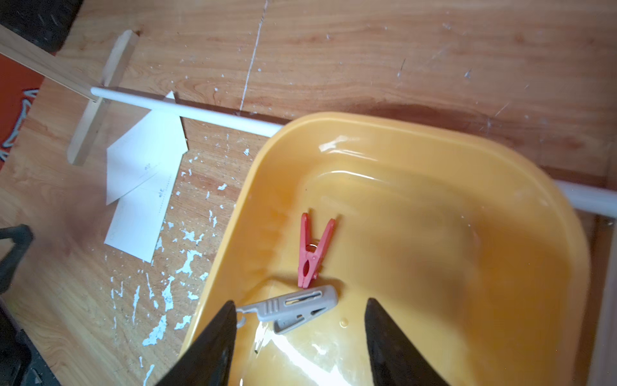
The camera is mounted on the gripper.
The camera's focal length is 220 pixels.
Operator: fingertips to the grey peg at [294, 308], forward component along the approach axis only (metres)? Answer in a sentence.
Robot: In the gripper's forward direction, the gap from the tips to the grey peg at [294, 308] measures 0.038 m.
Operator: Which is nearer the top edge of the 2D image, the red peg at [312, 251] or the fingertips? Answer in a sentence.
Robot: The red peg at [312, 251] is nearer the top of the 2D image than the fingertips.
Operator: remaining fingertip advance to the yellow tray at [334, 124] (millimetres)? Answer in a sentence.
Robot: Counting only the direction the gripper points, the yellow tray at [334, 124] is ahead of the jaw tips by 78 mm.
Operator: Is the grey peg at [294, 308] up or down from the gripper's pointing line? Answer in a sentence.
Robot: In gripper coordinates, pointing straight at the grey peg at [294, 308] requires the gripper to move down.
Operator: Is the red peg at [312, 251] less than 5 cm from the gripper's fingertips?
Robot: No
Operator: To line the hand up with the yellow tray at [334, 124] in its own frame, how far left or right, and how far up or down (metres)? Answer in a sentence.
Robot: The sideways and vertical offset from the gripper's axis to the yellow tray at [334, 124] is 0.019 m right and 0.060 m up.
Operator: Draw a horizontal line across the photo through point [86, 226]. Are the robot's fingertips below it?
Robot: Yes.
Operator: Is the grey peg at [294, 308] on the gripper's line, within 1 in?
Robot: No
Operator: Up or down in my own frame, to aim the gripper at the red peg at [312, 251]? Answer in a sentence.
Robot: In gripper coordinates, the vertical direction toward the red peg at [312, 251] is down.
